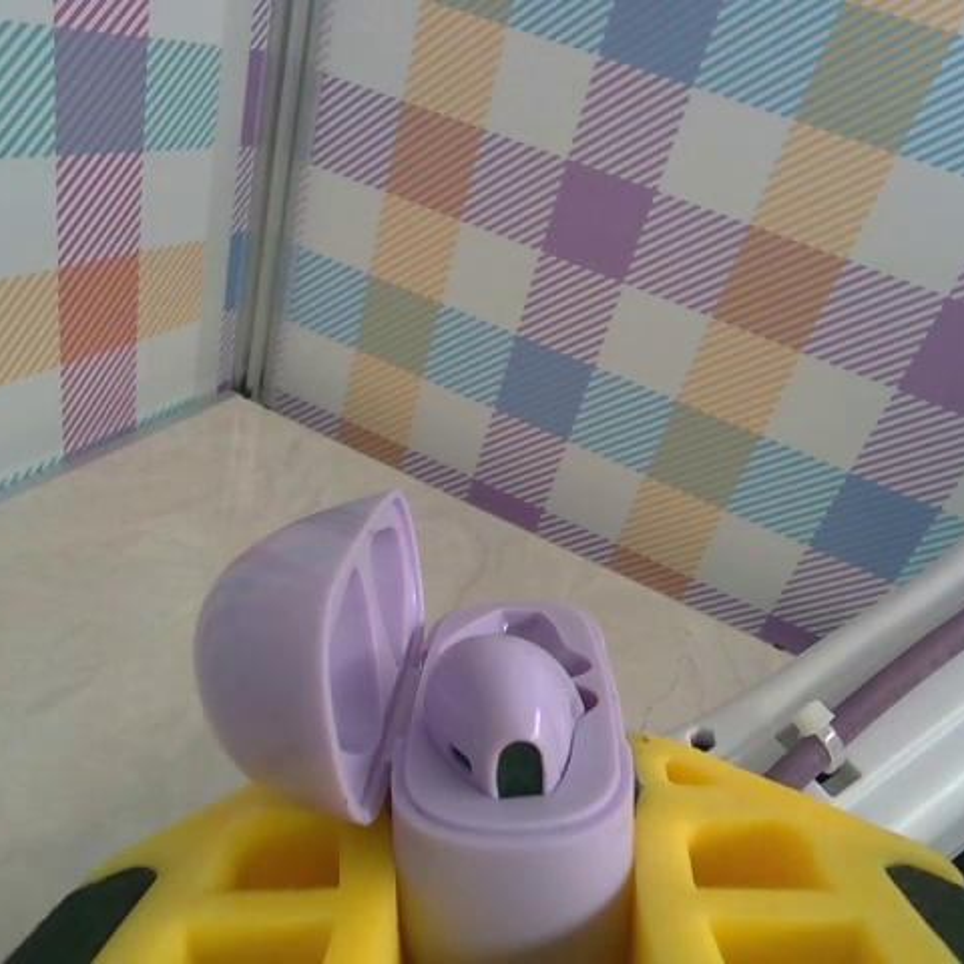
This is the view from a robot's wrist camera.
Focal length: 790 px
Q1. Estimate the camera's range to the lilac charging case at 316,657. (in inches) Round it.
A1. 2 inches

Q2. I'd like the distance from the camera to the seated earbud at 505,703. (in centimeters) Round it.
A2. 6 centimeters

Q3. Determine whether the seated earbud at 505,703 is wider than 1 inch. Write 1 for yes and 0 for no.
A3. 0

